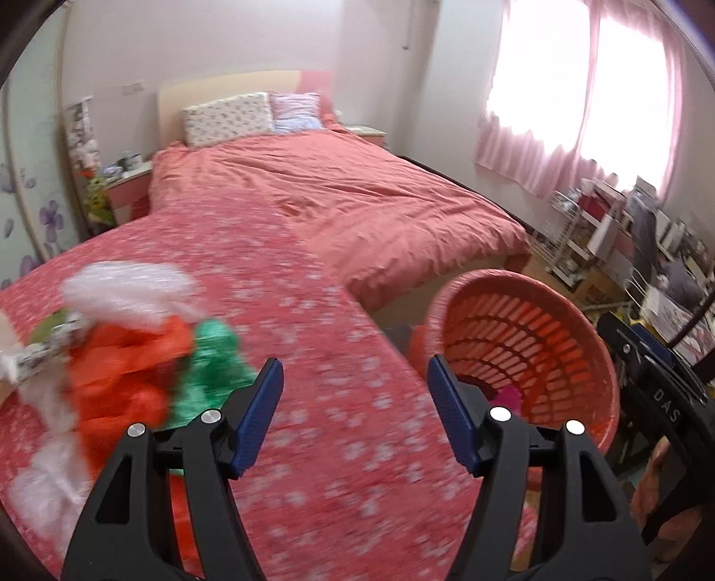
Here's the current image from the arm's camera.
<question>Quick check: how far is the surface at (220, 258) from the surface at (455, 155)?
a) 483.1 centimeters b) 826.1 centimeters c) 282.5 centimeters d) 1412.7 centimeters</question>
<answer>c</answer>
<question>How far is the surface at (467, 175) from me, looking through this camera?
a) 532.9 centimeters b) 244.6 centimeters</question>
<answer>b</answer>
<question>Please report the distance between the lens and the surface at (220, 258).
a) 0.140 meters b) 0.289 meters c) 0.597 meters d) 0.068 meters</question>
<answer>b</answer>
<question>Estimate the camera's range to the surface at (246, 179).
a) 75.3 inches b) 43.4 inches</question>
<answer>b</answer>
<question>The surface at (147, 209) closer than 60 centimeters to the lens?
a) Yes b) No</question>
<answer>b</answer>
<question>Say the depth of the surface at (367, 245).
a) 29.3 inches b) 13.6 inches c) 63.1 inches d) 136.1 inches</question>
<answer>a</answer>
